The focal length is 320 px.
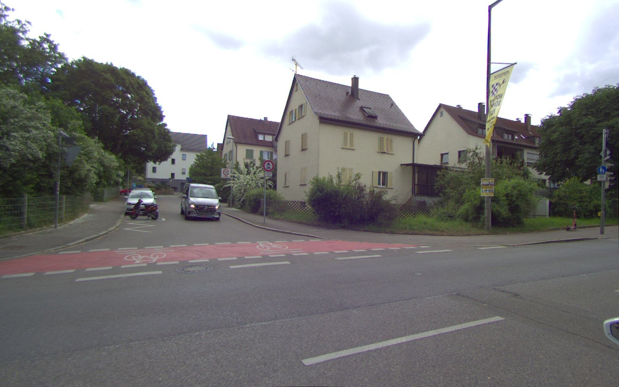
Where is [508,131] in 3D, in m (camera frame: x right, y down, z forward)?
(22.99, -7.28, 37.09)

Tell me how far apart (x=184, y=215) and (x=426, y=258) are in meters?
14.1

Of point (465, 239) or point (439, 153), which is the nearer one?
point (465, 239)

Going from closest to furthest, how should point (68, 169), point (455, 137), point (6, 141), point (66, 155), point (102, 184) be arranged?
point (6, 141), point (66, 155), point (68, 169), point (102, 184), point (455, 137)

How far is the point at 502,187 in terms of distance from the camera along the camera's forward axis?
1747 centimetres

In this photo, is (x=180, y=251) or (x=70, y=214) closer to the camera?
(x=180, y=251)

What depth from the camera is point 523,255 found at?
896 cm

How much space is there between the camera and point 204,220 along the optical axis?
16.6m

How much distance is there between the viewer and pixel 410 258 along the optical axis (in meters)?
8.38

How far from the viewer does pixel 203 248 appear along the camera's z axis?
9280 mm

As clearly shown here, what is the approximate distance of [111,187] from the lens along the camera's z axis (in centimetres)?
3497

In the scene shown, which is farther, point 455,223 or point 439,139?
point 439,139

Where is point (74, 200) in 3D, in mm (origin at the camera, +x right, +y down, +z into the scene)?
(-11553, 195, 15437)

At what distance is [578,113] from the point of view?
24.3m

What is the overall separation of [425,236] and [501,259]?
498cm

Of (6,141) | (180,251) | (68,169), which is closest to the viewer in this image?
(180,251)

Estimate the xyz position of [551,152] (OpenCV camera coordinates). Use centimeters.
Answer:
(1993, -348, 2644)

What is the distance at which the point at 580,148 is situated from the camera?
23.6 meters

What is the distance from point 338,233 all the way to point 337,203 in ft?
9.78

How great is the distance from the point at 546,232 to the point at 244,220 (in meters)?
14.9

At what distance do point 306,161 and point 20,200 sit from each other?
59.8ft

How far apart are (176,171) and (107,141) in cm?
2973

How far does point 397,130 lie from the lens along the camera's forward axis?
27843 mm
